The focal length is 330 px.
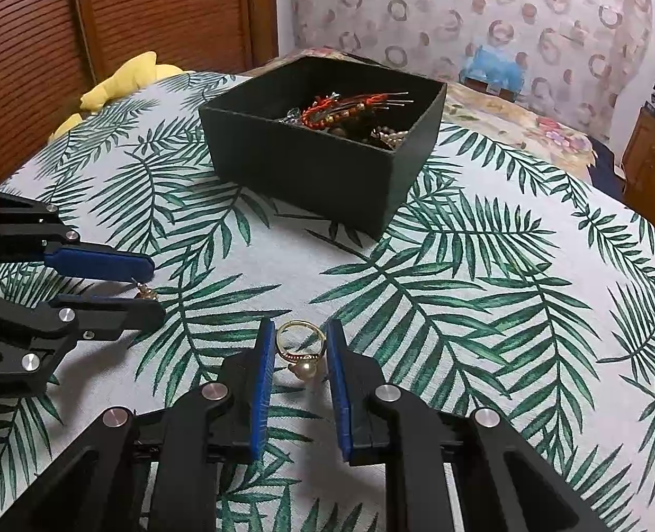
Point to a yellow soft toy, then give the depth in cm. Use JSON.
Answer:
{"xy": [128, 78], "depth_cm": 53.3}

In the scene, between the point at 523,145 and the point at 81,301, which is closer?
the point at 81,301

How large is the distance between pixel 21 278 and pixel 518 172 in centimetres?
39.4

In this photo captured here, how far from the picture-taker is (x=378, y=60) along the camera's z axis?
5.927 feet

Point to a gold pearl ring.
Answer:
(300,351)

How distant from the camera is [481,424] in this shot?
0.067 metres

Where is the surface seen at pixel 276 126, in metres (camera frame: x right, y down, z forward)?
(-0.026, -0.072, 0.157)

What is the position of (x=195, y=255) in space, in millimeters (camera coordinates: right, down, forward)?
(-74, -5, 173)

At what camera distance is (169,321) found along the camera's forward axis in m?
0.147

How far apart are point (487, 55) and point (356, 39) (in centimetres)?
85.3

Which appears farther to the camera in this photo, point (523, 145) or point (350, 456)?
point (523, 145)

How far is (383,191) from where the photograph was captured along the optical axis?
0.155 meters

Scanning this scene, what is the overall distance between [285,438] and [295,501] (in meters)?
0.027

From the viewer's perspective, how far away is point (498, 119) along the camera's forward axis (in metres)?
0.976

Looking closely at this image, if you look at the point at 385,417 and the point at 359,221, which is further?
the point at 359,221

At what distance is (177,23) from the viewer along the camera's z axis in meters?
0.801

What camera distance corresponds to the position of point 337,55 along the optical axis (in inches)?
49.27

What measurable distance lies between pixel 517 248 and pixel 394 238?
0.080 m

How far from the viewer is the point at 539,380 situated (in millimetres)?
127
